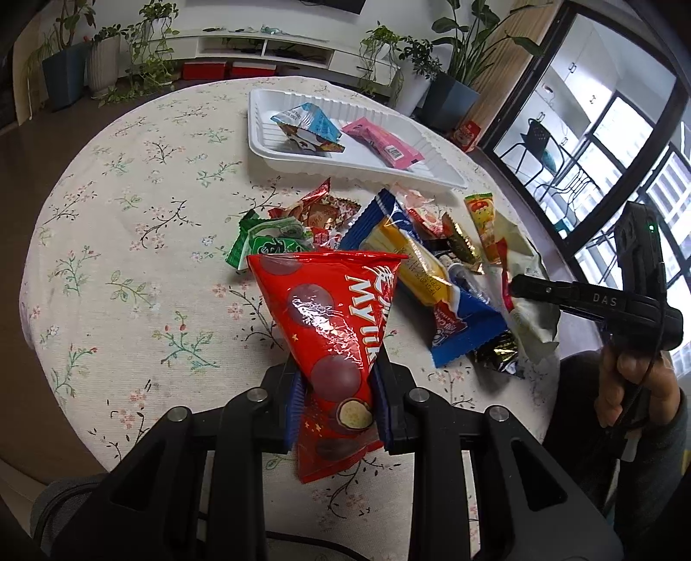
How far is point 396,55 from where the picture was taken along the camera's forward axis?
5.048 ft

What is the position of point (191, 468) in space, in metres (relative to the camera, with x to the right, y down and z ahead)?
(-0.038, 0.050, 0.048)

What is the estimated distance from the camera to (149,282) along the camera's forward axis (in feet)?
0.476

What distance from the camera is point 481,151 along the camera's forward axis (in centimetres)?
227.0

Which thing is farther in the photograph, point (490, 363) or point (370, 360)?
point (490, 363)

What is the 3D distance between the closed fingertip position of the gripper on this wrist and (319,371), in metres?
0.046

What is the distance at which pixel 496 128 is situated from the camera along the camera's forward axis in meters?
2.085

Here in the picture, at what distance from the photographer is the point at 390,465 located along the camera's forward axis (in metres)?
0.126

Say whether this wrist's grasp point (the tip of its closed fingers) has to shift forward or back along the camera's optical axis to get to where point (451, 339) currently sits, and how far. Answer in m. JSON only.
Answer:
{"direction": "forward", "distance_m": 0.045}

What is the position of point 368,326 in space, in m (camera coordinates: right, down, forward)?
(0.011, 0.018, 0.096)

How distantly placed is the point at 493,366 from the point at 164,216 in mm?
286

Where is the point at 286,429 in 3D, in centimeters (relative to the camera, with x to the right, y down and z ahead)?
(-1.4, 4.2, 6.3)

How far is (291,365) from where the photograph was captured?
89mm

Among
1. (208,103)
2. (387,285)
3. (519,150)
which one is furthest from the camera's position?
(519,150)

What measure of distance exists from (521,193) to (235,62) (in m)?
2.652

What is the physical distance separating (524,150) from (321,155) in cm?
292.5

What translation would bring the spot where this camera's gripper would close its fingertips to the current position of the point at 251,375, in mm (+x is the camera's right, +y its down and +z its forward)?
(-48, 21, 8)

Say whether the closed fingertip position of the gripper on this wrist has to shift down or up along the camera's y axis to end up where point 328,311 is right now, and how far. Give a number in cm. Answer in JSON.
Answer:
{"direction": "up", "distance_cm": 2.2}

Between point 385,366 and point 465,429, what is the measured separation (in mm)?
36

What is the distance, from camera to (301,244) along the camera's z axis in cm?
17.6

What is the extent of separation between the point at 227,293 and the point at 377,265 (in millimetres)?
101

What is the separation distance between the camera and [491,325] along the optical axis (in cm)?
16.5

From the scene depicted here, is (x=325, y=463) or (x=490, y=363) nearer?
(x=325, y=463)

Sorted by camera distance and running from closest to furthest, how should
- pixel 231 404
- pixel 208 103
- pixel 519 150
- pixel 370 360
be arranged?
pixel 231 404
pixel 370 360
pixel 208 103
pixel 519 150

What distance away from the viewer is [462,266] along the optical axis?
190mm

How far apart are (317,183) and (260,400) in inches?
8.83
